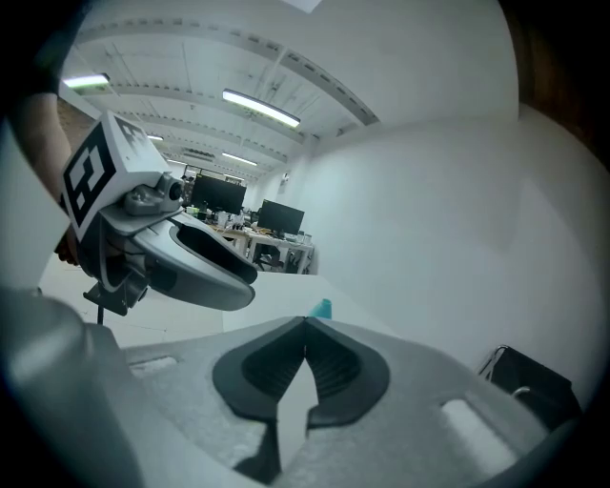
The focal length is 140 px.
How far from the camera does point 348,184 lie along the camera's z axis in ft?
5.71

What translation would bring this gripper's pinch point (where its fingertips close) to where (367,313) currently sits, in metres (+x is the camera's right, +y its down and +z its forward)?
(0.283, 0.259, 0.489)

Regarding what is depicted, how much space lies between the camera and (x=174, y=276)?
69 millimetres

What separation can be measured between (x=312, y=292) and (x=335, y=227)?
1288mm

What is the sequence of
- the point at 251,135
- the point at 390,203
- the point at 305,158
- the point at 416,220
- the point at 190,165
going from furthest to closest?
the point at 190,165
the point at 251,135
the point at 305,158
the point at 390,203
the point at 416,220

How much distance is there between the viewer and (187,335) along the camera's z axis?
24.8 centimetres

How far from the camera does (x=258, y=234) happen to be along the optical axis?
161.9cm

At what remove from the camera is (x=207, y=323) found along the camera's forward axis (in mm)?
308

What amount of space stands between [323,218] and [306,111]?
1845 millimetres

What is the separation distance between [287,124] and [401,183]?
2554 mm

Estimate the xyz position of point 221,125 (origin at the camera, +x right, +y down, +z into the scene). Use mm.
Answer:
(-2150, -3017, 2687)

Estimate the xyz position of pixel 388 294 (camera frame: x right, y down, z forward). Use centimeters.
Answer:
(71.0, 42.9, 112.5)

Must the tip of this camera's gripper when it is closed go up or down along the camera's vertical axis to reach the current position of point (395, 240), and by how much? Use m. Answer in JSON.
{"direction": "up", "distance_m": 0.091}

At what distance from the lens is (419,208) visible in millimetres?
1005

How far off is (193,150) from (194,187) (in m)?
4.88

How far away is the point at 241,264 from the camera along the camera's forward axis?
0.17 meters

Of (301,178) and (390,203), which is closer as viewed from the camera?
(390,203)

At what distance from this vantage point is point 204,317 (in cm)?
32.0

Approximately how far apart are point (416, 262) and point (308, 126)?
286.4 cm

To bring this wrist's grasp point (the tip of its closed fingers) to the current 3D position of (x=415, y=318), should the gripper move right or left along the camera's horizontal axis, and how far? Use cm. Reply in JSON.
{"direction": "right", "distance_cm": 83.0}

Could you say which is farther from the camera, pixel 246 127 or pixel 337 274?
pixel 246 127

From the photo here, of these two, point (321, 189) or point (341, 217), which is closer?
point (341, 217)

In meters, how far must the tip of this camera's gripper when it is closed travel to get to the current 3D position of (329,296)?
0.60

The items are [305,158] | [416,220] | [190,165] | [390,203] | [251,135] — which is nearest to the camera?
[416,220]

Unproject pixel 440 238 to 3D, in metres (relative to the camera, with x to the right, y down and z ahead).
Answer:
(0.988, -0.046, 0.838)

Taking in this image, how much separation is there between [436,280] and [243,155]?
18.567ft

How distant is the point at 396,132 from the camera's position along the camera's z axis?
3.974ft
